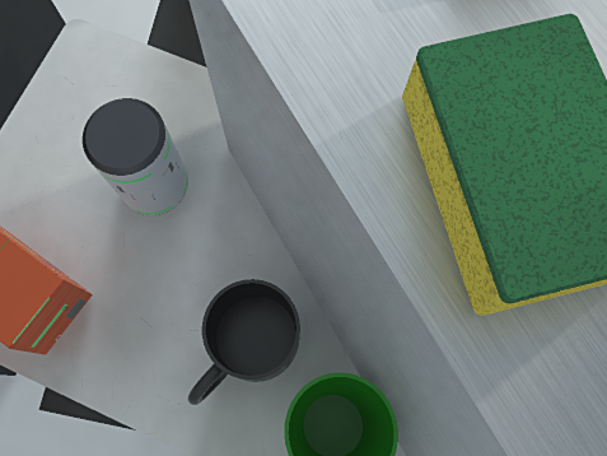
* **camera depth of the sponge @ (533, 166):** 23 cm.
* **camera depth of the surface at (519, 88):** 24 cm.
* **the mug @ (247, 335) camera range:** 57 cm.
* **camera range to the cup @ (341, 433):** 55 cm.
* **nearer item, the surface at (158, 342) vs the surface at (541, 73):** The surface at (541, 73).
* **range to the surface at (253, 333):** 57 cm.
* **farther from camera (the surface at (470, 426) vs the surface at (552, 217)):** The surface at (470, 426).
